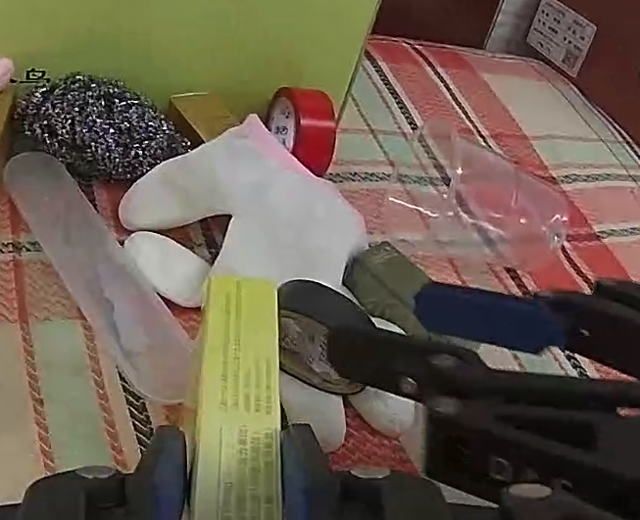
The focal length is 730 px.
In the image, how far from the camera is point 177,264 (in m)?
0.28

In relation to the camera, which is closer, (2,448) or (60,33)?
(2,448)

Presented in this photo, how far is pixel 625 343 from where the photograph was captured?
217 mm

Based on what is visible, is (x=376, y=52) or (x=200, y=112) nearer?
(x=200, y=112)

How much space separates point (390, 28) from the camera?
568 millimetres

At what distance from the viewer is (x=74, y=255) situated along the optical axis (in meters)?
0.28

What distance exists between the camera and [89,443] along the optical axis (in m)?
0.22

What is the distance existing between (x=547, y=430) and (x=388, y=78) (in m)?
0.36

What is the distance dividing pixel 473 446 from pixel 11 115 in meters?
0.24

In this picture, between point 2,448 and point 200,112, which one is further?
point 200,112

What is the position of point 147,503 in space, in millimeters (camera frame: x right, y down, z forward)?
(-24, 35, 99)

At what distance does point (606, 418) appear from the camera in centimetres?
16.1

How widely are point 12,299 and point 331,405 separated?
0.410 ft

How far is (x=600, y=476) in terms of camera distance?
14.3cm

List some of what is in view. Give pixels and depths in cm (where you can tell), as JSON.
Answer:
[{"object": "yellow box", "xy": [237, 374]}, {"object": "green box", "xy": [73, 42], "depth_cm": 30.5}]

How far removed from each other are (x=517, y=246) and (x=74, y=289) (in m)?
0.24

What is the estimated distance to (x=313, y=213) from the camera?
296 millimetres

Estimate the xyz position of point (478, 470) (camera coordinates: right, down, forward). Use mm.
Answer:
(38, 49, 165)
